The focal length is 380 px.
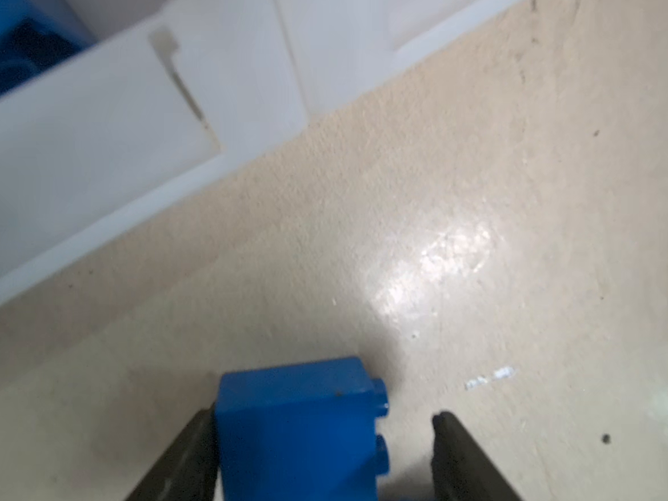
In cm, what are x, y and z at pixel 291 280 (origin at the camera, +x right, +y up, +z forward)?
(-1.1, -0.7, 10.3)

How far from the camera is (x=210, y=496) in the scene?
0.092 meters

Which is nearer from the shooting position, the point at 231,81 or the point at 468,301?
the point at 231,81

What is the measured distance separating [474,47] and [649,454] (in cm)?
14.1

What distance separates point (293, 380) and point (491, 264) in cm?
6.3

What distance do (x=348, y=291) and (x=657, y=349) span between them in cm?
10.6

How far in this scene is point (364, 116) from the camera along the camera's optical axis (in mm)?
97

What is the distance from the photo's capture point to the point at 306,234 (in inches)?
3.99

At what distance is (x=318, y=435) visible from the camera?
9.5 cm

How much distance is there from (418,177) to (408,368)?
5.2 cm

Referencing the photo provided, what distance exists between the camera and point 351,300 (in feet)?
0.352

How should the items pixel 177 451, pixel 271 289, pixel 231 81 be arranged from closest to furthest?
pixel 231 81 → pixel 177 451 → pixel 271 289

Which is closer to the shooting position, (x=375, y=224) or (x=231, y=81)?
(x=231, y=81)

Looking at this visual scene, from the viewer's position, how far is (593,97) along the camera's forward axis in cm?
10.7

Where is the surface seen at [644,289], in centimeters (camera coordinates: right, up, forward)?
(9.8, -1.1, 12.4)

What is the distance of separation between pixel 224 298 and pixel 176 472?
37mm

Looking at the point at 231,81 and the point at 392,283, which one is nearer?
the point at 231,81

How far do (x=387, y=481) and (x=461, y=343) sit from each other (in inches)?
1.78

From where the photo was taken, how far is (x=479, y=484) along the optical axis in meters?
0.073

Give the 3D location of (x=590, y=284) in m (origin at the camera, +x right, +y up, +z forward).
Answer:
(0.079, -0.009, 0.120)

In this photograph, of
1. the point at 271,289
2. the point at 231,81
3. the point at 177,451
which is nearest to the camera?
the point at 231,81

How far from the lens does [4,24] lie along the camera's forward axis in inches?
2.11

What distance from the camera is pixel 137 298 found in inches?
3.84
